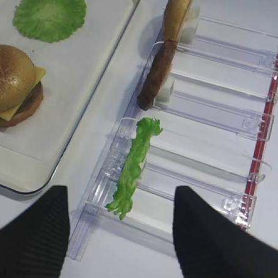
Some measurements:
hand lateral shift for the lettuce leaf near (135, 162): right by 1.3 centimetres
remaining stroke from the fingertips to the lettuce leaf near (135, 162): 14.8 centimetres
